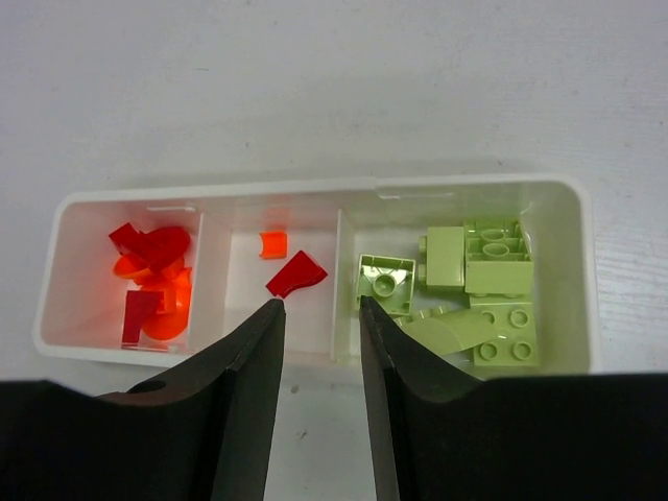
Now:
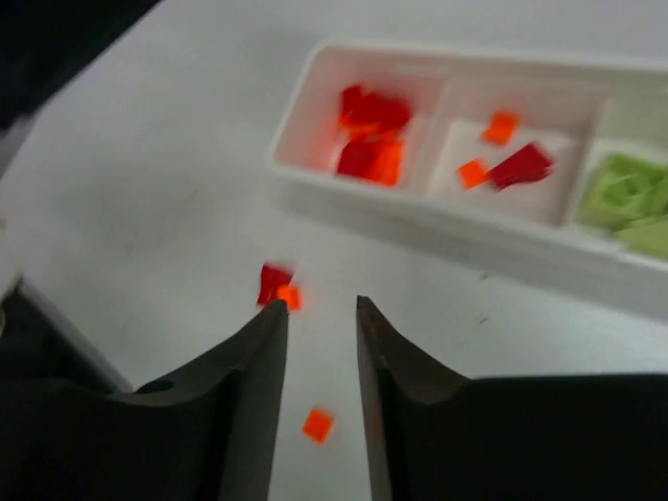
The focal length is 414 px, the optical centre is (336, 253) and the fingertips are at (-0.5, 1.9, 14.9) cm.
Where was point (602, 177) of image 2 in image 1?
[359, 279]
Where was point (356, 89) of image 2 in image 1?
[127, 228]
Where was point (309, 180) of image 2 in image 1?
[92, 354]
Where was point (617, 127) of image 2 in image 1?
[366, 223]
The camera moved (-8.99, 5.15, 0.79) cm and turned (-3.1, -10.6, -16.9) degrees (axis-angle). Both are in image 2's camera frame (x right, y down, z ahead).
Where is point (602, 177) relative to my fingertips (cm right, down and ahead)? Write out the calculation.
Same point in image 1: (359, 279)
Lens distortion: small
With the camera's turn undone = (359, 279) rotated by (3.1, 10.6, 16.9) degrees = (431, 274)
Shift in x = 431 - 602 = -171 px
Pixels from centre = 431 - 336 = 95 px
Depth = (focal length × move right - pixels from centre × move ahead) / shift = (414 × (-8.99) - 95 × 0.79) / (-171) = (-3721.86 - 75.05) / (-171) = -3796.91 / (-171) = 22.2 cm
Right of the camera ≈ 14.5 cm
Down from the camera ≈ -4.1 cm
From the fingertips = (right, down, depth) - fingertips = (14.5, -4.1, 22.2) - (-0.5, 1.9, 14.9) = (15.0, -6.0, 7.3) cm
Between the fingers? no
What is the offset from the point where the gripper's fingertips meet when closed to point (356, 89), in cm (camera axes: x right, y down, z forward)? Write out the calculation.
Same point in image 1: (127, 228)
Lens distortion: small
With the camera's turn undone = (127, 228) rotated by (3.1, 10.6, 16.9) degrees = (232, 163)
Shift in x = 232 - 356 = -124 px
Pixels from centre = 232 - 336 = -104 px
Depth = (focal length × move right - pixels from centre × move ahead) / shift = (414 × (-8.99) - (-104) × 0.79) / (-124) = (-3721.86 - (-82.16)) / (-124) = -3639.7 / (-124) = 29.4 cm
Right of the camera = (x - centre x) × depth / focal length = (356 - 336) × 29.4 / 414 = 1.4 cm
Down from the camera = (y - centre y) × depth / focal length = (89 - 253) × 29.4 / 414 = -11.6 cm
From the fingertips = (right, down, depth) - fingertips = (1.4, -11.6, 29.4) - (-0.5, 1.9, 14.9) = (1.9, -13.5, 14.5) cm
Between the fingers? no
